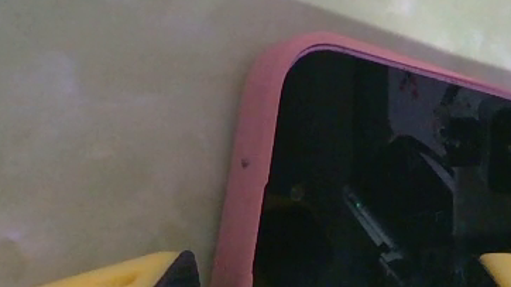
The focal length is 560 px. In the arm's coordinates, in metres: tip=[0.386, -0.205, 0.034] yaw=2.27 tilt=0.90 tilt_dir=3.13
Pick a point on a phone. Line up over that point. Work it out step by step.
Phone: at (439, 214)
Going straight down, the gripper lands at: (302, 238)
Error right in the picture ~ 0.037 m
Error up in the picture ~ 0.002 m
Picture right, in the arm's axes = (cos(yaw), sin(yaw)) = (cos(2.27), sin(2.27)) = (-0.644, 0.765)
Picture up, in the arm's axes = (-sin(yaw), cos(yaw)) = (-0.765, -0.644)
Move = error right * picture right + error up * picture up = 0.037 * (-0.644, 0.765) + 0.002 * (-0.765, -0.644) = (-0.025, 0.027) m
New position = tip + move = (0.386, -0.205) + (-0.025, 0.027) = (0.361, -0.178) m
Length of the move = sqrt((-0.025)**2 + 0.027**2) = 0.037 m
Lined up to begin with (within 0.02 m)? 0.037 >= 0.02, so no
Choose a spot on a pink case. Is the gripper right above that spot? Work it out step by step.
Pink case: at (246, 200)
Going straight down, the gripper lands at: (302, 238)
Error right in the picture ~ -0.012 m
Error up in the picture ~ 0.007 m
Picture right, in the arm's axes = (cos(yaw), sin(yaw)) = (cos(2.27), sin(2.27)) = (-0.644, 0.765)
Picture up, in the arm's axes = (-sin(yaw), cos(yaw)) = (-0.765, -0.644)
Move = error right * picture right + error up * picture up = -0.012 * (-0.644, 0.765) + 0.007 * (-0.765, -0.644) = (0.002, -0.014) m
New position = tip + move = (0.386, -0.205) + (0.002, -0.014) = (0.388, -0.219) m
Length of the move = sqrt(0.002**2 + (-0.014)**2) = 0.014 m
Lined up (within 0.02 m)? 0.014 < 0.02, so yes
